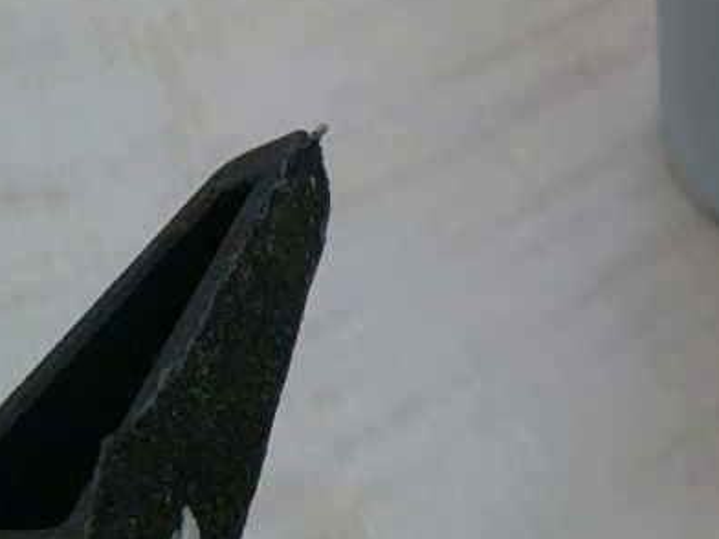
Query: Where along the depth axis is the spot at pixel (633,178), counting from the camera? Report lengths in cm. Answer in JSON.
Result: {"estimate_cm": 20.9}
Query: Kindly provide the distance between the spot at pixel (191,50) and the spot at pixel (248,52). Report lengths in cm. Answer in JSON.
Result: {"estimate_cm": 1.1}
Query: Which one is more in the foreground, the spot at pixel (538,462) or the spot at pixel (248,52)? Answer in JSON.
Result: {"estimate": "spot at pixel (538,462)"}
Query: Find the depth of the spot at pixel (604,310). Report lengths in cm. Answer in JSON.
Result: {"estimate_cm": 19.4}
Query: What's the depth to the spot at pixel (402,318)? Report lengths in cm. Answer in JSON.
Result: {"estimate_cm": 20.0}
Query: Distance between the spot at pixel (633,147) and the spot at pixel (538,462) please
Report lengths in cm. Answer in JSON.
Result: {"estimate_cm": 6.4}
